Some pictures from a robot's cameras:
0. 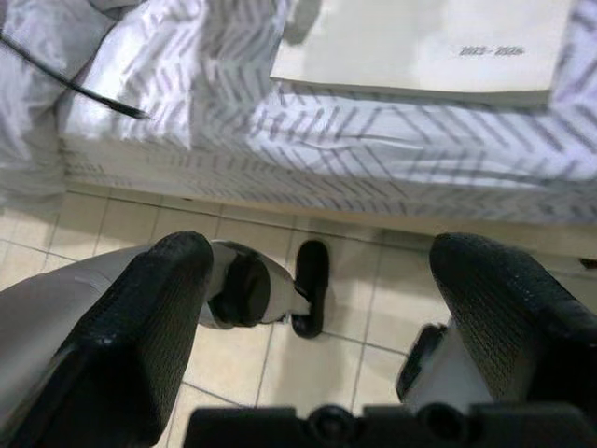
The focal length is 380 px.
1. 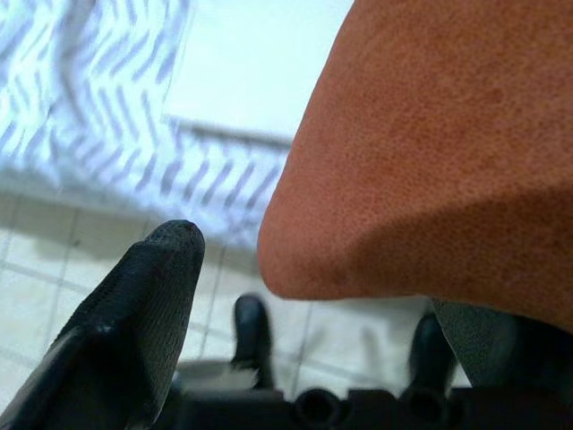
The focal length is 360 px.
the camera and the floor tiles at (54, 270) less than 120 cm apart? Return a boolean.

true

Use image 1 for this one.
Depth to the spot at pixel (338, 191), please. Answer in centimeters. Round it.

about 8 cm

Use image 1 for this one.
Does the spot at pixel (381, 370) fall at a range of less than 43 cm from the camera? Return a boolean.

false

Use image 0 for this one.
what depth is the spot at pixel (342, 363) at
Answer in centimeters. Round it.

about 70 cm

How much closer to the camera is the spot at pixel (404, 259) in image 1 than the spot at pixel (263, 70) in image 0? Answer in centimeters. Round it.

26 cm

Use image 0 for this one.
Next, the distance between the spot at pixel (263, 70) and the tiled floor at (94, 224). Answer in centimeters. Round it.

about 86 cm

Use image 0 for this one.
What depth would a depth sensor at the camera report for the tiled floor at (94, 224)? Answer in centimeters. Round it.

about 100 cm

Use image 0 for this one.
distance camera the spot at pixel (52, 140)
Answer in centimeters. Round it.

about 48 cm

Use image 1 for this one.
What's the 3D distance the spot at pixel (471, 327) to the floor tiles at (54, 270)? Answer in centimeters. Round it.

about 96 cm

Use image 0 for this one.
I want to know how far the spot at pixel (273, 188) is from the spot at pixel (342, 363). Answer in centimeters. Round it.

about 41 cm

